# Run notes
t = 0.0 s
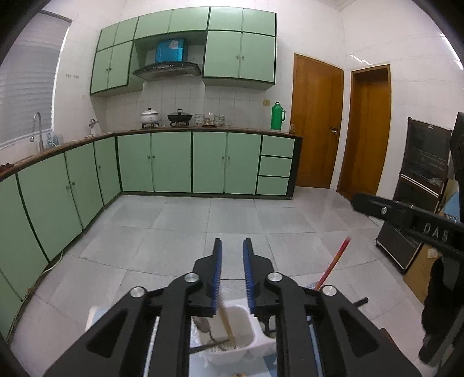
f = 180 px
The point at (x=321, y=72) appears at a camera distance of 1.9 m.
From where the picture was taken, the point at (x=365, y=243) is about 1.3 m away.
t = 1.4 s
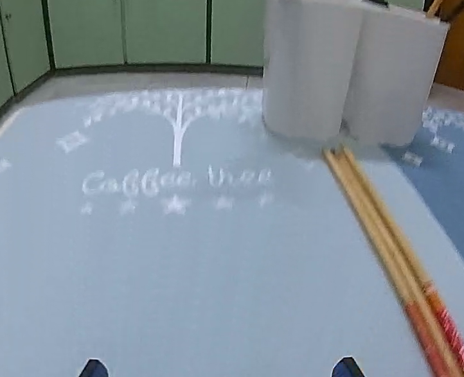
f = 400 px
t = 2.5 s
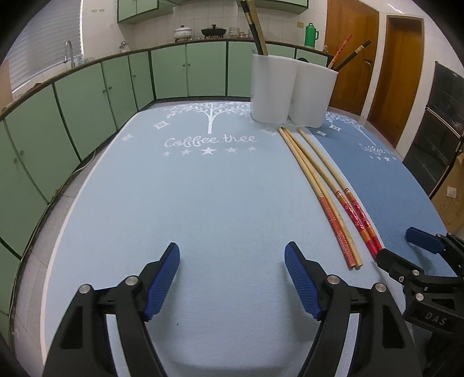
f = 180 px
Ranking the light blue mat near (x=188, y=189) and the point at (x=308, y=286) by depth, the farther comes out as the light blue mat near (x=188, y=189).
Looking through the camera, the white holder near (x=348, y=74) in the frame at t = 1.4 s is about 0.3 m away.
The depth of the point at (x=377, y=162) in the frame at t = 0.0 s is 1.7 m.
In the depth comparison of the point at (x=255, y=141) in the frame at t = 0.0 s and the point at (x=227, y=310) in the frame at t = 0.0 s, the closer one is the point at (x=227, y=310) in the frame at t = 0.0 s.
